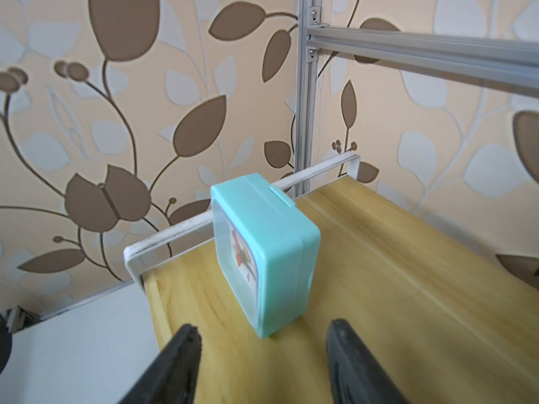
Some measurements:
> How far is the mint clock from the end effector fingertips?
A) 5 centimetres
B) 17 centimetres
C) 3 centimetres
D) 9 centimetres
C) 3 centimetres
